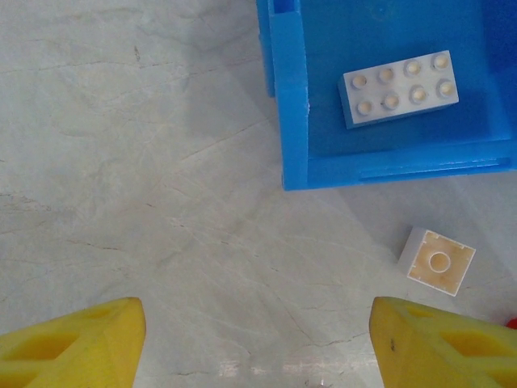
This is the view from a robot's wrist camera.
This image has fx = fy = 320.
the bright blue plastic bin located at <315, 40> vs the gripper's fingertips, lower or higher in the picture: higher
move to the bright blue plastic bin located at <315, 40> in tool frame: 0.041 m right, 0.073 m up and 0.166 m forward
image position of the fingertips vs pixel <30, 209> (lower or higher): lower
